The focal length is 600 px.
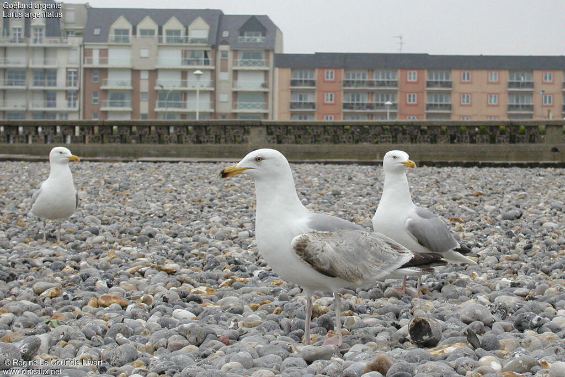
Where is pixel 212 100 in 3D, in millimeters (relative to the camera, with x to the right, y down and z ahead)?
(-7662, -9630, 66000)

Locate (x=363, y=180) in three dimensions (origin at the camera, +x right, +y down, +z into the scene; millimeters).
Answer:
(2021, -206, 14930)

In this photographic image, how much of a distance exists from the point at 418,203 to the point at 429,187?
2952 mm

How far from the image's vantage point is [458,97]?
71.0m

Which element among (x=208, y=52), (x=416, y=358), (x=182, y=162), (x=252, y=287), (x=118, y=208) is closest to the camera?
(x=416, y=358)

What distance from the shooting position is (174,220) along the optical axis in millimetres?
8812

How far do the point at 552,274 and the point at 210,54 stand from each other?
6396 cm

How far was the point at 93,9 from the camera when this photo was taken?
226 ft

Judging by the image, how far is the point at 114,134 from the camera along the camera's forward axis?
2544cm

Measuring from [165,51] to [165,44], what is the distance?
0.85 m

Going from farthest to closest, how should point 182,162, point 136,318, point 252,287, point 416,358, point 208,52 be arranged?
point 208,52 → point 182,162 → point 252,287 → point 136,318 → point 416,358

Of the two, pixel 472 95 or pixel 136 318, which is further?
pixel 472 95

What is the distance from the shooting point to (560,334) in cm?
372

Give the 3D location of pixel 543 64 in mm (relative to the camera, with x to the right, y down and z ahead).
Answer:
(30841, -14621, 71125)

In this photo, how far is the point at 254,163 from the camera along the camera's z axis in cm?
360

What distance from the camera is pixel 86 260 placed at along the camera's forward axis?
5996 mm

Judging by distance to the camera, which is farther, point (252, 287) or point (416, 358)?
point (252, 287)

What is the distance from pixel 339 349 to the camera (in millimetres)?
3623

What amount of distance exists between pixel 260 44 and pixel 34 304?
64123 mm

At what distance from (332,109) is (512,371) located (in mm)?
68604

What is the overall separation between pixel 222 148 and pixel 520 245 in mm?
19050

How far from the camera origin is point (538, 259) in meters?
5.89

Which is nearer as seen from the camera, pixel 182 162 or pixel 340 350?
pixel 340 350
